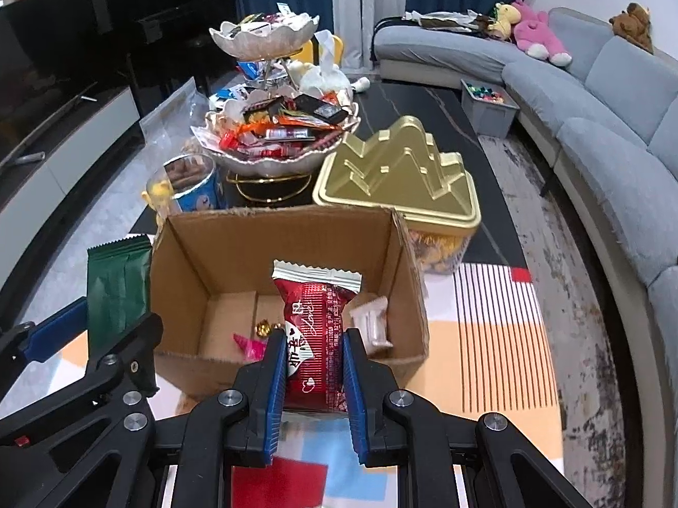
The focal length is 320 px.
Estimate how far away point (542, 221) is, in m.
1.01
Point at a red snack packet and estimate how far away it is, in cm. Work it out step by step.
Position in the image: (316, 294)
Endpoints: (297, 408), (318, 268)
Size in the image = sqrt((318 - 297)**2 + (408 - 268)**2) = 142 px
Real size ~ 5.4 cm
Depth = focal length * real size / size in the image = 320 * 5.4 / 142 = 12.2 cm
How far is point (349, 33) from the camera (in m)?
2.00
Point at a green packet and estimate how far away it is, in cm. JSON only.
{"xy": [116, 266], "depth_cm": 15.7}
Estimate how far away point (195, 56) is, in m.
1.57
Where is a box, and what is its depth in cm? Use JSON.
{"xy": [211, 273], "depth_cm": 36.8}
